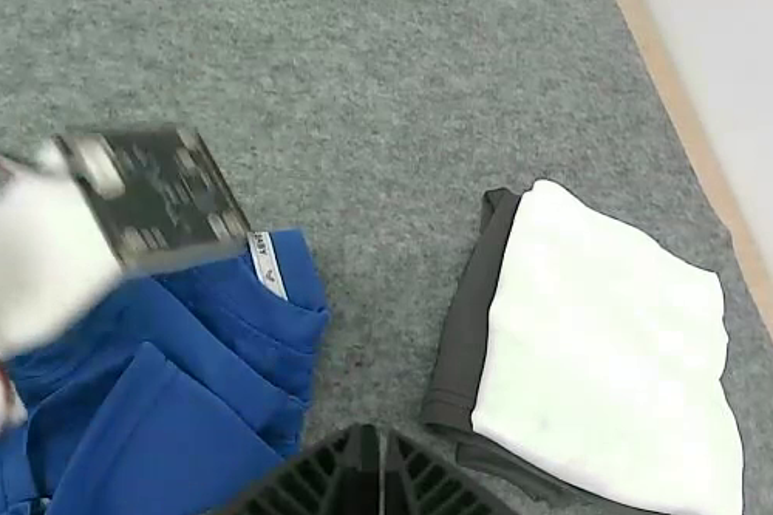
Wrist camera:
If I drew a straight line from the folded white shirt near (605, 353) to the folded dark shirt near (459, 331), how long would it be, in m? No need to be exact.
About 0.08 metres
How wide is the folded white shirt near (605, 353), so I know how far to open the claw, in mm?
About 137 millimetres
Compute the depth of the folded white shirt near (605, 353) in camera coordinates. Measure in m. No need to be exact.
About 0.38 metres
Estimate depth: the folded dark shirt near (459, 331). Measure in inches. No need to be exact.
About 15 inches
